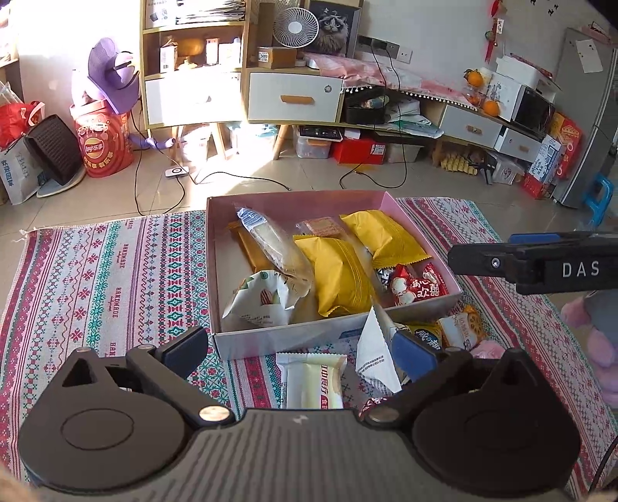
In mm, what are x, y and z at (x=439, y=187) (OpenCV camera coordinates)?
(677, -375, 1251)

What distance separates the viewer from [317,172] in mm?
1161

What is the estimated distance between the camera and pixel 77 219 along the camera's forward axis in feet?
2.65

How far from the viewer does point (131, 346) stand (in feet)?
0.77

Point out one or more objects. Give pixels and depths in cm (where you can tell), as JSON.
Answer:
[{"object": "cream bar", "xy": [311, 380], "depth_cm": 22.5}, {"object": "clear-wrapped bar", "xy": [274, 243]}, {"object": "white-green pouch", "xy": [258, 301], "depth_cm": 24.5}, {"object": "white pouch", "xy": [374, 355], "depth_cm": 21.4}, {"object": "small biscuit pack", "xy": [320, 227], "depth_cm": 34.6}, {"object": "patterned cloth", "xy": [96, 270], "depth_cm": 28.6}]

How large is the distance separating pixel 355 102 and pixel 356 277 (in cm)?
102.9

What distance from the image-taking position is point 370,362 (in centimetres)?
21.6

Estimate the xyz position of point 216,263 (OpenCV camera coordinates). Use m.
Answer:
(-0.095, -0.001, 0.318)

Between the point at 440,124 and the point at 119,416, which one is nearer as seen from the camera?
the point at 119,416

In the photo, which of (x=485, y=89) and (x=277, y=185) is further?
(x=485, y=89)

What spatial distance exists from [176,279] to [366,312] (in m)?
0.20

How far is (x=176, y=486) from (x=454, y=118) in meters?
1.55

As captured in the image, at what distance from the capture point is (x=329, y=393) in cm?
21.8

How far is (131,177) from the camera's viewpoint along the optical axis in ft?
3.29

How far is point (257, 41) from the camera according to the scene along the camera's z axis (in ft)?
2.84

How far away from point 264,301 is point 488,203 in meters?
1.50

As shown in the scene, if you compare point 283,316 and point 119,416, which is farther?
point 283,316

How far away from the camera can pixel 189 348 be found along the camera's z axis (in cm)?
11.5
